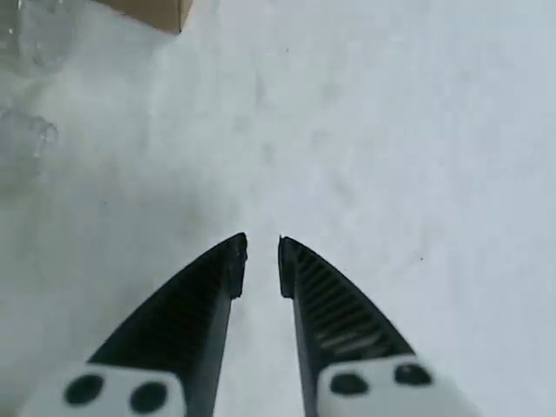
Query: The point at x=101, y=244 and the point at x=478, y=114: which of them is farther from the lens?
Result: the point at x=478, y=114
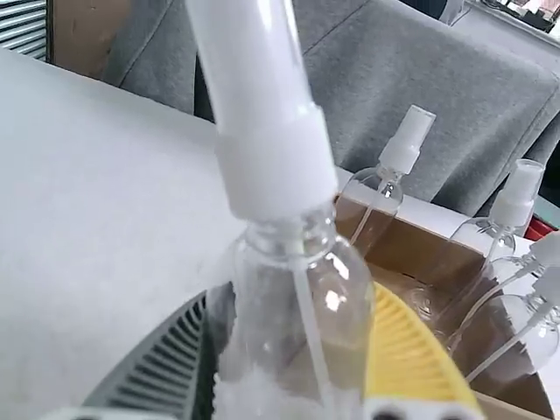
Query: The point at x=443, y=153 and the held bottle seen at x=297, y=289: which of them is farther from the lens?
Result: the point at x=443, y=153
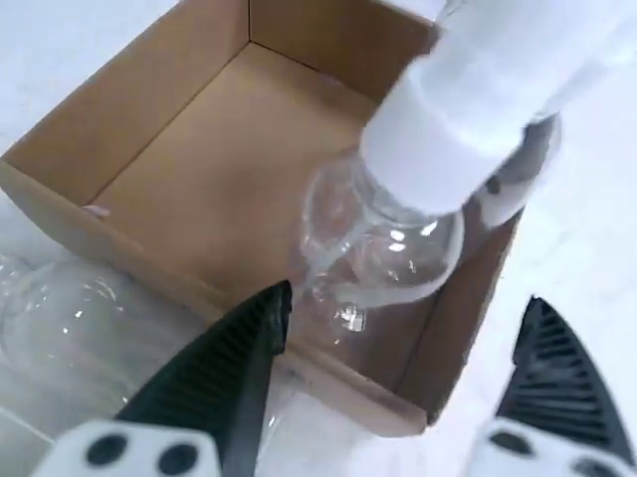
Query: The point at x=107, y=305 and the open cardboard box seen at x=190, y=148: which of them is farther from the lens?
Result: the open cardboard box seen at x=190, y=148
